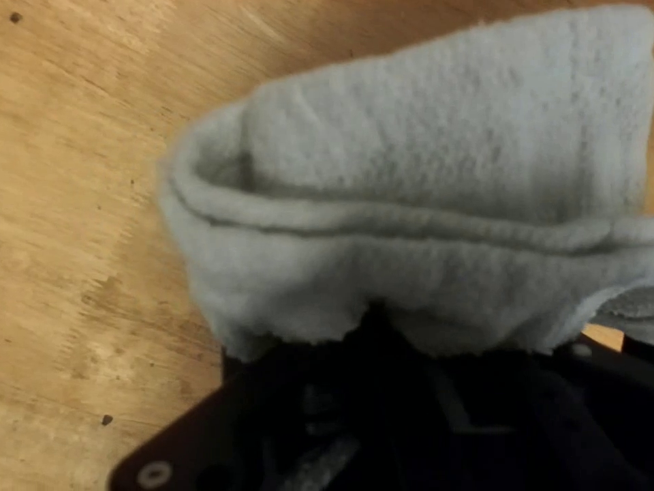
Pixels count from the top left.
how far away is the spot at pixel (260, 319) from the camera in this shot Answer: 11.5cm
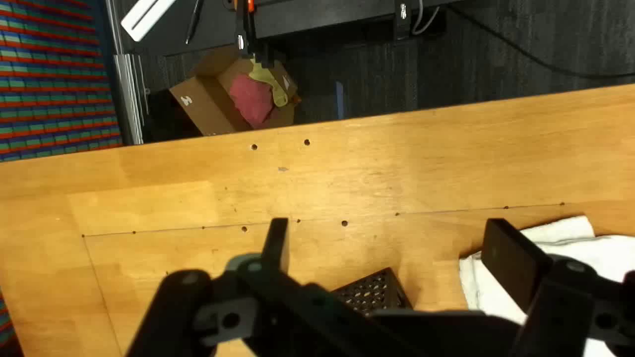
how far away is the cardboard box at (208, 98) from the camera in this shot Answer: 125.5cm
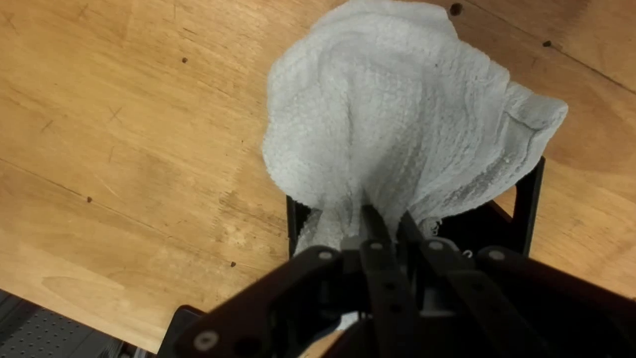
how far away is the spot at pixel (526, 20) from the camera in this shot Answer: 28.4cm
